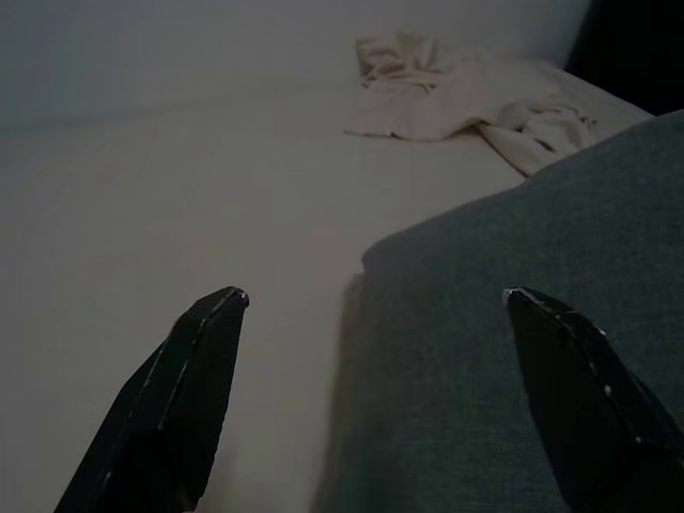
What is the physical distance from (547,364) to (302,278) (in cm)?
36.7

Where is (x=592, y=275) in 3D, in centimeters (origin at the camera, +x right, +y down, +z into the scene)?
(10.4, 1.0, 18.2)

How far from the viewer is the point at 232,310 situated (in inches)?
4.08

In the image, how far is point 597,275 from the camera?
18.0 cm

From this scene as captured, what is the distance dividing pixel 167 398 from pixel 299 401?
28.8 cm

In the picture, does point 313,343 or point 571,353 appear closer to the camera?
point 571,353

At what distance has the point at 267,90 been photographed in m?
0.81

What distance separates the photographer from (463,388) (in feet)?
0.66

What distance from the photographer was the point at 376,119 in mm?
743

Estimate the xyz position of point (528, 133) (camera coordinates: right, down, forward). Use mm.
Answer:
(289, -185, 684)

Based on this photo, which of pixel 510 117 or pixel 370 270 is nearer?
pixel 370 270

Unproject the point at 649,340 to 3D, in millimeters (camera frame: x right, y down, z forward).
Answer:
(105, 31, 149)

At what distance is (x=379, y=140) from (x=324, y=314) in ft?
1.25

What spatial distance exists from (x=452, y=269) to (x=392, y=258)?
2.49 inches

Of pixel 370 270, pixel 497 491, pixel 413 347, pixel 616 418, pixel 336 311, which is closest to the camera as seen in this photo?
pixel 616 418

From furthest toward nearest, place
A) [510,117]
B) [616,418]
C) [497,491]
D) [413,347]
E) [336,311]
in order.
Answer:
1. [510,117]
2. [336,311]
3. [413,347]
4. [497,491]
5. [616,418]

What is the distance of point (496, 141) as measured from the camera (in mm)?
700

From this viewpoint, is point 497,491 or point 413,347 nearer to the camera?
point 497,491

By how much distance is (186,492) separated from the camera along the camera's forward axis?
0.248 ft

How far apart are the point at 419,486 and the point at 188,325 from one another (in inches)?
5.76

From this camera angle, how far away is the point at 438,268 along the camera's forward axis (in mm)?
248

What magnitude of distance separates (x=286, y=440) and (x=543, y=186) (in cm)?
24.3

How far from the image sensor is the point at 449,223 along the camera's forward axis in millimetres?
260
